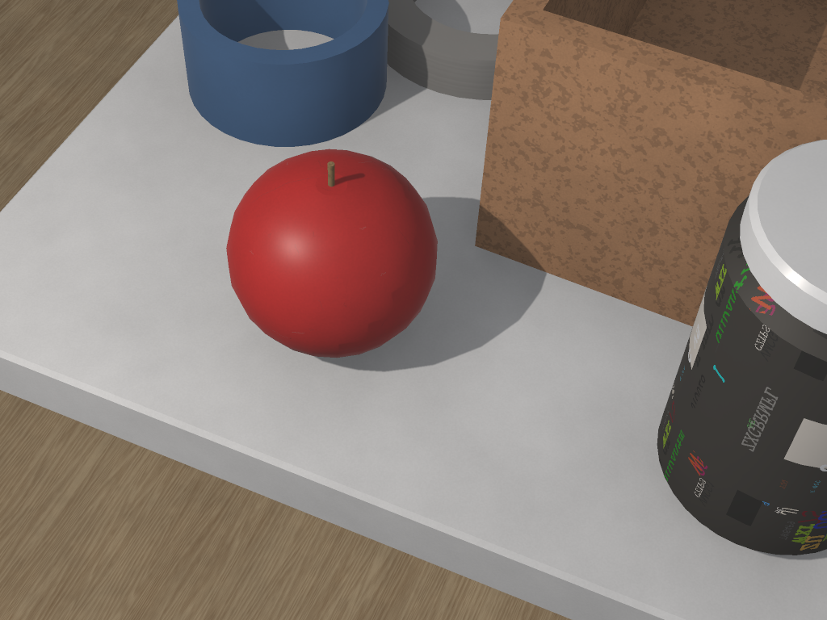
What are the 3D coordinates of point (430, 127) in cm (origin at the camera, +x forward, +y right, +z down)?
(57.6, 0.8, -8.6)

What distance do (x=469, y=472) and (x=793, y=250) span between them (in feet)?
0.516

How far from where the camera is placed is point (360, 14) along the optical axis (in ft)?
1.916

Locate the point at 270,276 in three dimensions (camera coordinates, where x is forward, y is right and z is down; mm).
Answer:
(440, -51, -12)

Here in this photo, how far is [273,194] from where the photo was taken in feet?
1.466

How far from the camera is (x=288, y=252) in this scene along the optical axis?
0.436 meters

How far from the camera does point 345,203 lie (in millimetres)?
440

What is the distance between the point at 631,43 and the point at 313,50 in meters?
0.160

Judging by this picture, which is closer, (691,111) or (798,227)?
(798,227)

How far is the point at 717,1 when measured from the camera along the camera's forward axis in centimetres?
64.2

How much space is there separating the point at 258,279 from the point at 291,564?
39.70 inches

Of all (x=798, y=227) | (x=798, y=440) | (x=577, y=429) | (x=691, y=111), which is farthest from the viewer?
(x=577, y=429)

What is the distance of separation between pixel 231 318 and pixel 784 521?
0.227 metres

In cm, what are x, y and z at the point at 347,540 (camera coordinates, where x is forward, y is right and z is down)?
(142.5, -7.6, 26.7)

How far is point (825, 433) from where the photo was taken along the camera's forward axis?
1.231 ft

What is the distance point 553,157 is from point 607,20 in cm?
12.0

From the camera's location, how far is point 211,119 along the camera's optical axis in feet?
1.866

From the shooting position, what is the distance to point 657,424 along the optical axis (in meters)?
0.474

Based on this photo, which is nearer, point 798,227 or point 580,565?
point 798,227

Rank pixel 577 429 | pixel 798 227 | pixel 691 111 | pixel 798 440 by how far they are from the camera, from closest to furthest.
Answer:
1. pixel 798 227
2. pixel 798 440
3. pixel 691 111
4. pixel 577 429

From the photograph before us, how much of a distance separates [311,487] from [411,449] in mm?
40

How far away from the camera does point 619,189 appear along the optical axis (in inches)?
18.47
